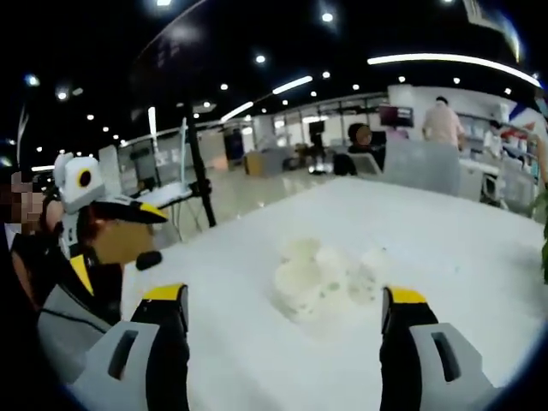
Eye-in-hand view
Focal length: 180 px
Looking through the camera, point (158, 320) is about 57 mm away.
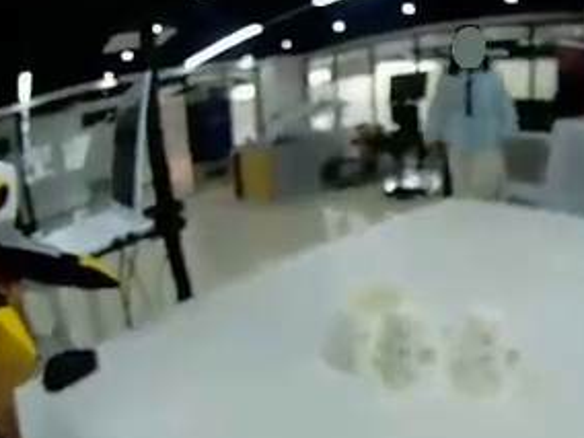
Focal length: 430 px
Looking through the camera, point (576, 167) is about 956 mm away.
